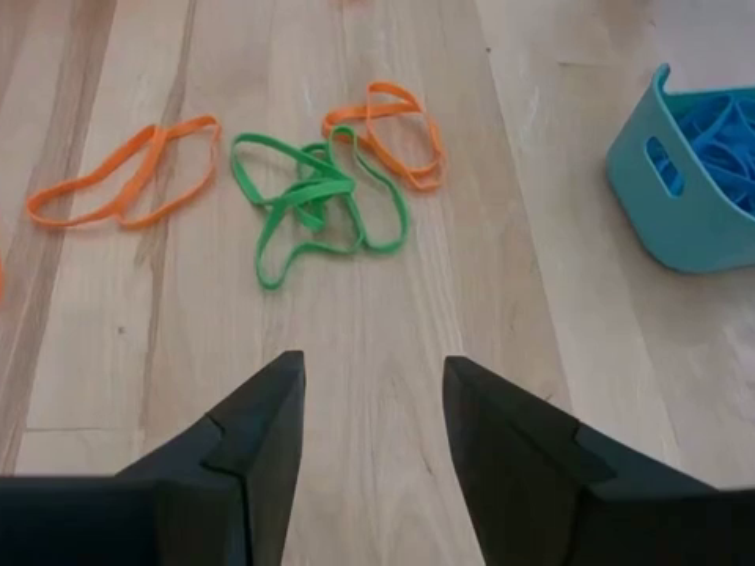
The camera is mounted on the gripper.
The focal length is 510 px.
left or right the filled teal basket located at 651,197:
right
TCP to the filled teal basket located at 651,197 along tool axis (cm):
15.9
